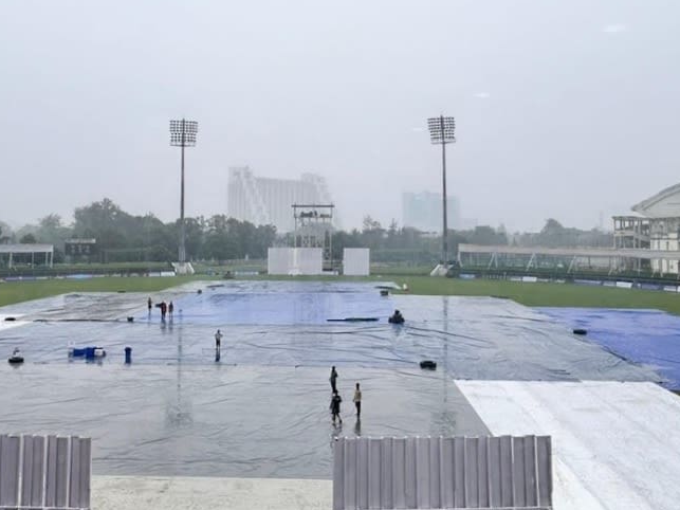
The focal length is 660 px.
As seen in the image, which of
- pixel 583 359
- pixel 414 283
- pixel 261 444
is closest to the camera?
pixel 261 444

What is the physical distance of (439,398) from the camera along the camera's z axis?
20.9m

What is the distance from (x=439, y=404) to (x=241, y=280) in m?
55.5

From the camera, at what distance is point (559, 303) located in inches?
2026

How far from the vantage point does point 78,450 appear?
6.73 metres

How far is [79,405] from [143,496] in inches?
308

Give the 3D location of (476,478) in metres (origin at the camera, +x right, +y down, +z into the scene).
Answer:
(1.41, 2.35, 6.92)

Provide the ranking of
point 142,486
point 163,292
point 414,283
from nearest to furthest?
point 142,486 < point 163,292 < point 414,283

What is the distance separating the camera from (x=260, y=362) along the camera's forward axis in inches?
1044

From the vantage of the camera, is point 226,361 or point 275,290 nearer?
point 226,361

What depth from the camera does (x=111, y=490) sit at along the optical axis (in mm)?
12998

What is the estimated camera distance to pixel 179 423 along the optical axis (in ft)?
58.4

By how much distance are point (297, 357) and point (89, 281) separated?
51195 mm

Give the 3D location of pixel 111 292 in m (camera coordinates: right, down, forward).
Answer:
(-20.45, 3.43, 58.08)

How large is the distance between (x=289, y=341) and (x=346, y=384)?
31.0 ft

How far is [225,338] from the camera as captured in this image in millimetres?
32641

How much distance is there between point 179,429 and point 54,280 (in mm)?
62316

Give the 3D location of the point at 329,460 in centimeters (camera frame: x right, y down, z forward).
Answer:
(-27, 471, 1499)

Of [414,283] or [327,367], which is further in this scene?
[414,283]

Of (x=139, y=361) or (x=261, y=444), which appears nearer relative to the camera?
(x=261, y=444)

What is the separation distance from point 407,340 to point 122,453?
63.1 ft

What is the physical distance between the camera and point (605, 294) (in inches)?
2349

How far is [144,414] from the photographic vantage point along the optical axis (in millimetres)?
18680
